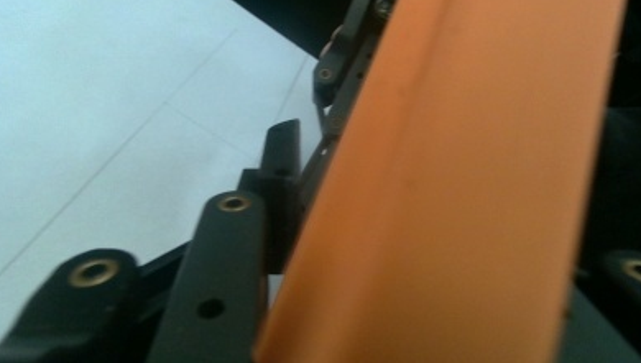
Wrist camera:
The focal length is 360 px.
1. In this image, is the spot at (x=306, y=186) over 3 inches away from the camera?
Yes.
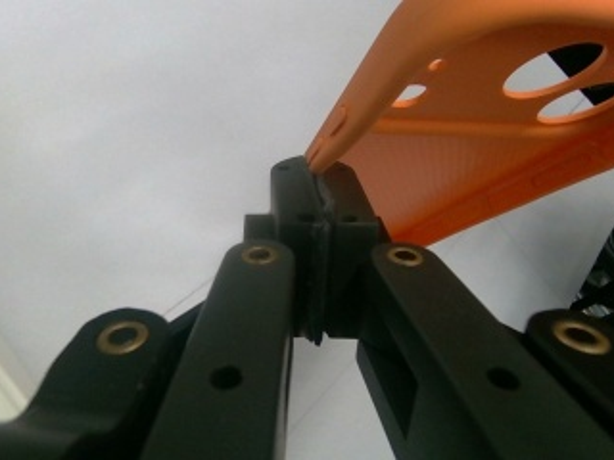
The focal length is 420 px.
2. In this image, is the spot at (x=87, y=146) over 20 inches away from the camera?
No.
